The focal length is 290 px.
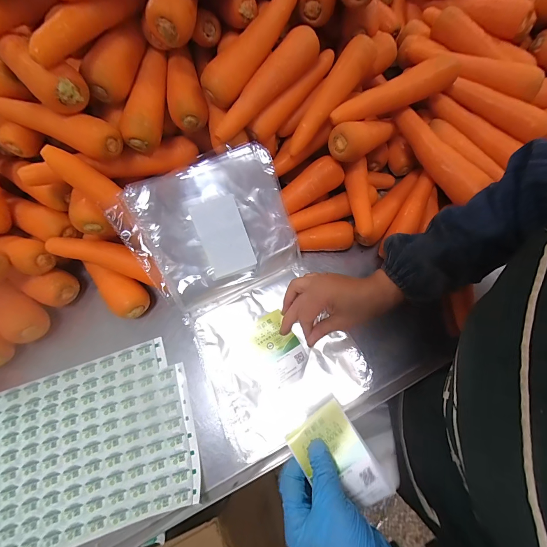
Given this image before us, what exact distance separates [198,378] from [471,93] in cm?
58.8

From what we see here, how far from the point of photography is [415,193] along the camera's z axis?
42.7cm

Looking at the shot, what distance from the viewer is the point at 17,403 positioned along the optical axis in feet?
1.429

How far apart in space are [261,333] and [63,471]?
30.6 centimetres

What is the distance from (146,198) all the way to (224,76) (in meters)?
0.174

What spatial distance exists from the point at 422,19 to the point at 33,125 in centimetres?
66.9

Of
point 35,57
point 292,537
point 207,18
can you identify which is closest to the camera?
point 292,537

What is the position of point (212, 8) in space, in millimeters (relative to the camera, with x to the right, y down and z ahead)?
(-76, -340, 369)

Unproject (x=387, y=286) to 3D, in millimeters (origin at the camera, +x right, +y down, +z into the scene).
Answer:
(139, 15, 342)

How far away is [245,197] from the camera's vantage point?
1.278ft

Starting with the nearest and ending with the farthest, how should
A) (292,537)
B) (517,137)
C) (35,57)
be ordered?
(292,537) → (35,57) → (517,137)

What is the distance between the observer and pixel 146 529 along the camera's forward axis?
0.370 metres

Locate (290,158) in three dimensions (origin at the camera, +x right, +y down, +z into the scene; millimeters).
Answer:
(26, -161, 400)

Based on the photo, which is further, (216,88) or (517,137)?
(517,137)

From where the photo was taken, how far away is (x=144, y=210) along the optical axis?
14.78 inches

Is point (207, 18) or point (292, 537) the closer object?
point (292, 537)

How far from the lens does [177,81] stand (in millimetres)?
365

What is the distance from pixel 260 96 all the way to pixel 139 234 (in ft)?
0.753

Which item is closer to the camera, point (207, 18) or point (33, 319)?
point (207, 18)

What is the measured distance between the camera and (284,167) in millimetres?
410

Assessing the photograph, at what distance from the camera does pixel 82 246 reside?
0.412m

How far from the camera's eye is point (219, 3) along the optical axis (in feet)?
1.178

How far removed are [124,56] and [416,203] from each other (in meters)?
0.429
